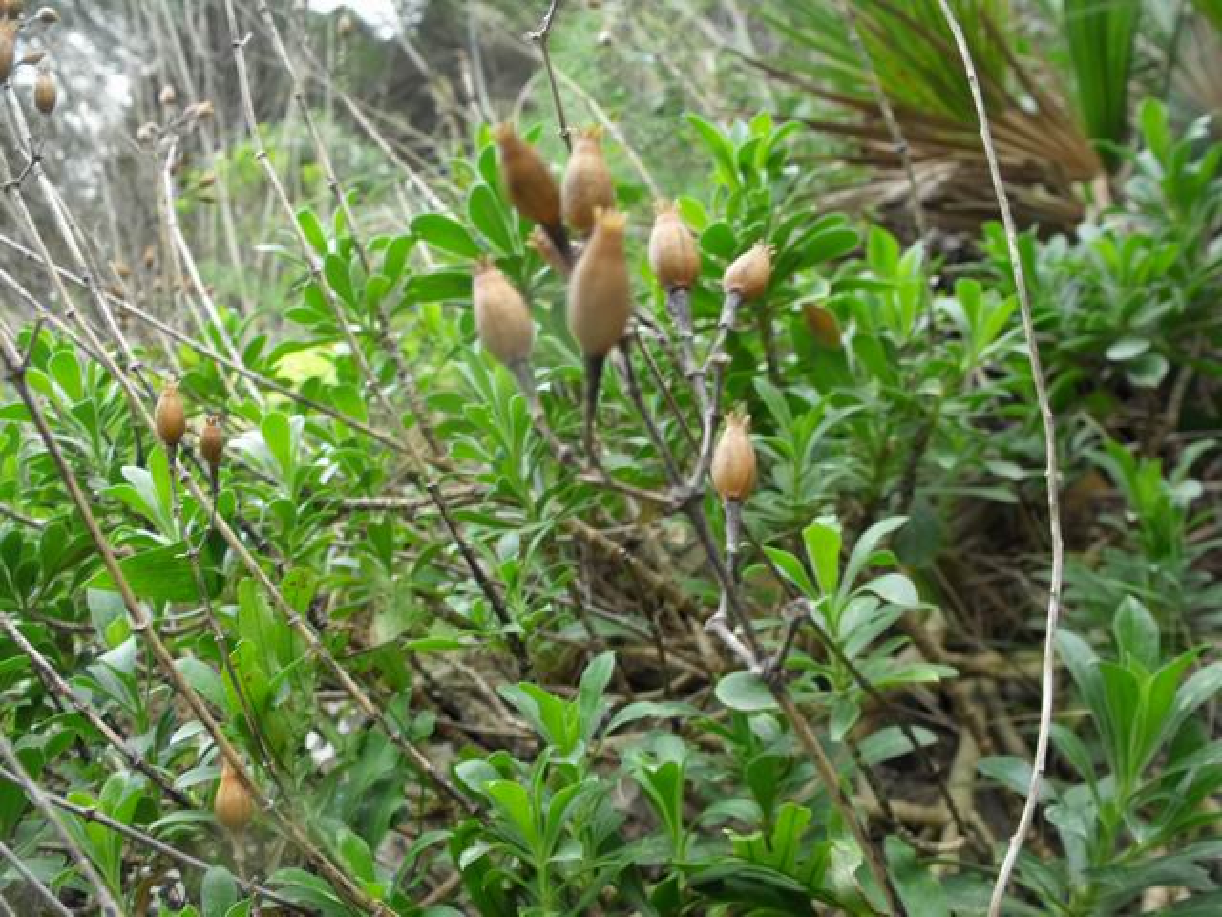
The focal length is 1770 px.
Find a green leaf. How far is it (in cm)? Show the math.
Position in the image: (153, 575)
Edge pixels: (84, 585), (193, 574)
Size in pixels = √((193 − 84)² + (585 − 574)²) = 110 px
Actual size ≈ 3.0 cm
Depth = focal length × actual size / size in pixels = 1770 × 3.0 / 110 = 48.3 cm
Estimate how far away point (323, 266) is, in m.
0.588
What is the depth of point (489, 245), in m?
0.566
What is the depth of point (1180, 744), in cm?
50.8
